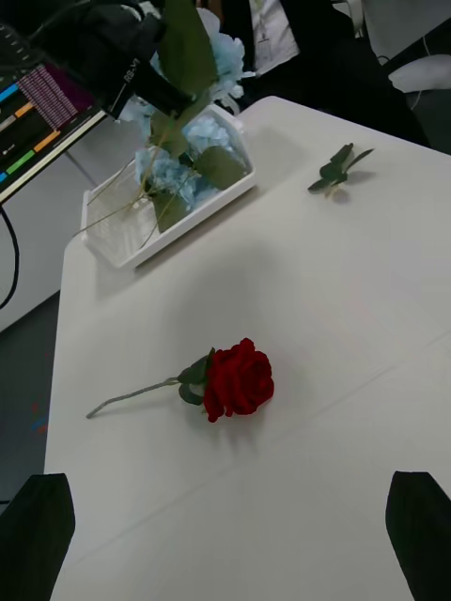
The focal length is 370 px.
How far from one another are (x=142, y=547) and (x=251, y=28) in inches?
52.82

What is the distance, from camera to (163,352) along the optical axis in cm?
55.6

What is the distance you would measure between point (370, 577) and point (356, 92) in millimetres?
1311

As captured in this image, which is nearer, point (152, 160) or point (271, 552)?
point (271, 552)

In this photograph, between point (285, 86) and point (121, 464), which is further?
point (285, 86)

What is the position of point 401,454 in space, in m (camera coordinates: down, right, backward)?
(0.130, 0.154, -0.311)

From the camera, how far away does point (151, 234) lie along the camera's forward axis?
812 millimetres

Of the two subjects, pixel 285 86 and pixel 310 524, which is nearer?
pixel 310 524

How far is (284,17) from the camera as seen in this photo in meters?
1.113

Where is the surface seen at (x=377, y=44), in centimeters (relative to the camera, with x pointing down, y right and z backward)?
(-152.1, 92.4, -215.6)

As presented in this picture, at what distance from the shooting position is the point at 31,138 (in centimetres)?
179.6

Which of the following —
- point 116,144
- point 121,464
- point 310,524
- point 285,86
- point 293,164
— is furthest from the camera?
point 116,144

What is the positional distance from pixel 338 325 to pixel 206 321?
201 mm

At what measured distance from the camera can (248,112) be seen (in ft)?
3.313

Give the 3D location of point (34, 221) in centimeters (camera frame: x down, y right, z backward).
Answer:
(-51.6, -119.1, -234.6)

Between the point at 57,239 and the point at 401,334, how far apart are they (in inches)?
97.88

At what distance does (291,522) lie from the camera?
322mm

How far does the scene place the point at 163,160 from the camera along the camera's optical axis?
0.792 meters

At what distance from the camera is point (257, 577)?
0.308m

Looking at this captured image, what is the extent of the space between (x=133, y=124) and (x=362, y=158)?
1.951 metres

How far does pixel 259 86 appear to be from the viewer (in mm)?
1238

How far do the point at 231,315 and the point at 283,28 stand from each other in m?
1.067

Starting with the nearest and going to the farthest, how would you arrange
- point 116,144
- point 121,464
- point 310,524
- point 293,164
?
point 310,524 → point 121,464 → point 293,164 → point 116,144
